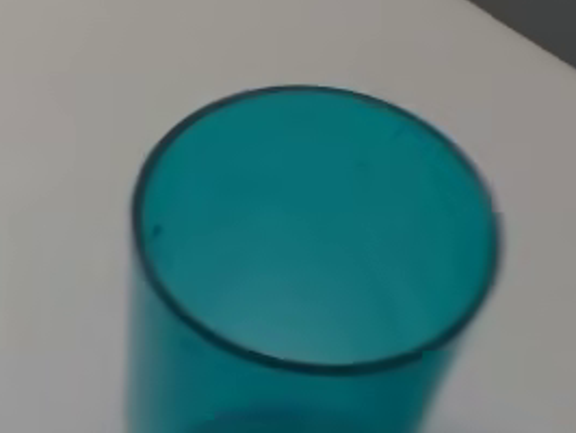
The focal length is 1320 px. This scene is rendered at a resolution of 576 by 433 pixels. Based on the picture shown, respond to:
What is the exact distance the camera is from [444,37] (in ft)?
1.450

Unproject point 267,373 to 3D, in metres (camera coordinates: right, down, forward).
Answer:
(-0.004, 0.029, 0.246)

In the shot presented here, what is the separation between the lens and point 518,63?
0.438m

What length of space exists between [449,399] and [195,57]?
141mm

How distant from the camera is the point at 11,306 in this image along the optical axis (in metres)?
0.352

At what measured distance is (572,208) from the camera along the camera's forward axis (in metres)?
0.401

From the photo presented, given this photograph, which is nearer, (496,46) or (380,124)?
(380,124)

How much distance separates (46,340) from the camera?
347 millimetres

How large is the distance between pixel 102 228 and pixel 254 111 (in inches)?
4.03

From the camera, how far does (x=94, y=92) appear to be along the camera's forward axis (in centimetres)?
40.4

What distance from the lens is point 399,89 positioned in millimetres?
423

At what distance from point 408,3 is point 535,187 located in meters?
0.087

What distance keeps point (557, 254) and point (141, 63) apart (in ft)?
0.464

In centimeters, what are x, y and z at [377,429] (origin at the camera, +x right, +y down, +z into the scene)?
(1.8, 4.4, 27.1)

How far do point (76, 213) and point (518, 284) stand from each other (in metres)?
0.128

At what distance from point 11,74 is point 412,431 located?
181 mm

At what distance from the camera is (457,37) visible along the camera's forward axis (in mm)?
443

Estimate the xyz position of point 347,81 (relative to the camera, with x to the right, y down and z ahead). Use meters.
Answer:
(0.019, -0.044, 0.423)

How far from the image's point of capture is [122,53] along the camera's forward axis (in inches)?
16.38
